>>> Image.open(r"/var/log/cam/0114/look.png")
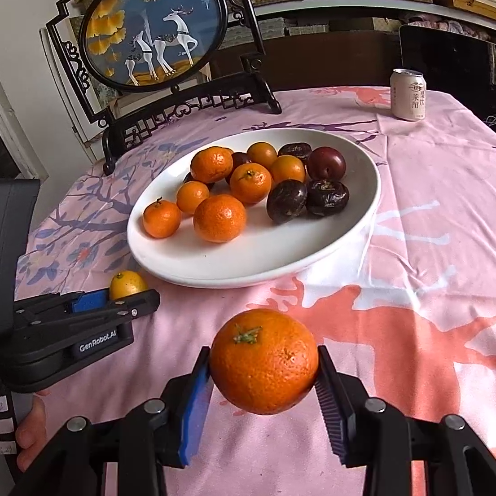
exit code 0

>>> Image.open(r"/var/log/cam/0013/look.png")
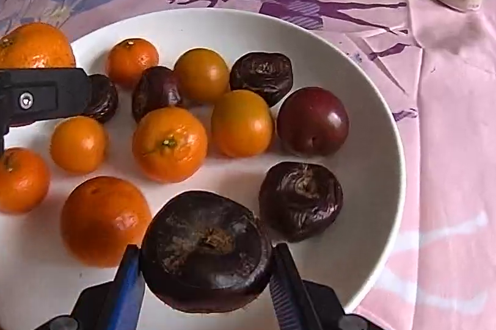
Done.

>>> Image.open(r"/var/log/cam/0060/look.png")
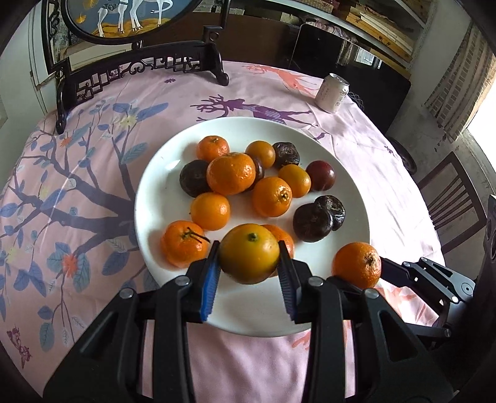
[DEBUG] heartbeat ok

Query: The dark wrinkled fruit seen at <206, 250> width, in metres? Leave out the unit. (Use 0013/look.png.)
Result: 0.040
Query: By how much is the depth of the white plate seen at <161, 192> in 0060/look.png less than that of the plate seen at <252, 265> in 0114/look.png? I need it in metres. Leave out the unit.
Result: 0.043
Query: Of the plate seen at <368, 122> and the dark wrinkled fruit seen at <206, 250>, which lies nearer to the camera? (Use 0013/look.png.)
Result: dark wrinkled fruit
